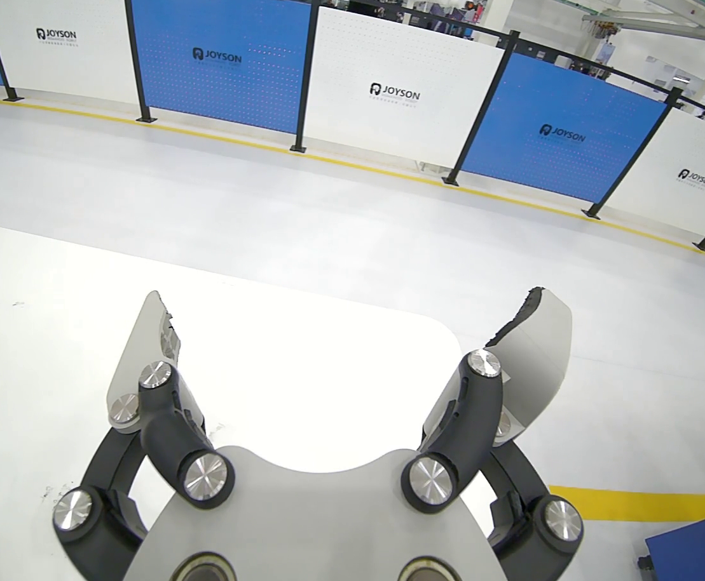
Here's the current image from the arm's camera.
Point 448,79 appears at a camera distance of 213 centimetres.
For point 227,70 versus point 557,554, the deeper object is point 227,70.
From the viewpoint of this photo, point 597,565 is 94 centimetres away.
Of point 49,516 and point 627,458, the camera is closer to point 49,516.
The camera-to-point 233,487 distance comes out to 6 centimetres.
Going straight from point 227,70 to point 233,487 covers 280 centimetres.
